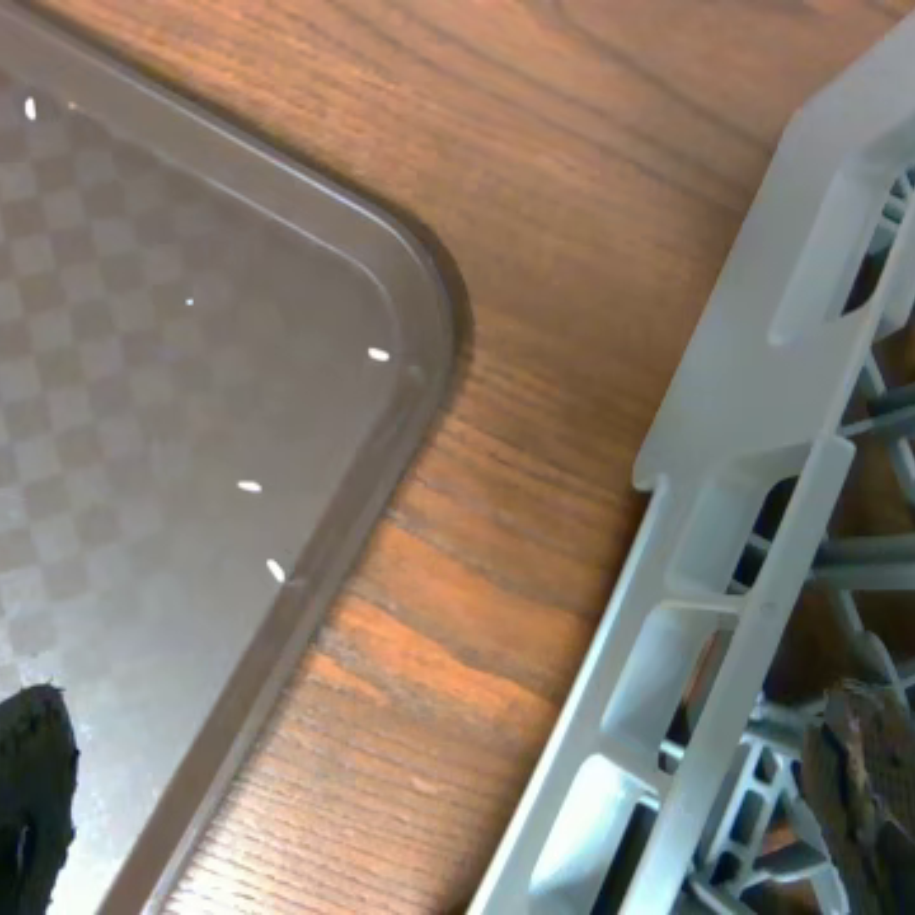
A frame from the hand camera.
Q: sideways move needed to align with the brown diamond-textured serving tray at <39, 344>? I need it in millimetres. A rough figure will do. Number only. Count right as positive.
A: -120
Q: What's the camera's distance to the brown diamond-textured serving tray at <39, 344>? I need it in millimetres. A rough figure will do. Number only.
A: 249
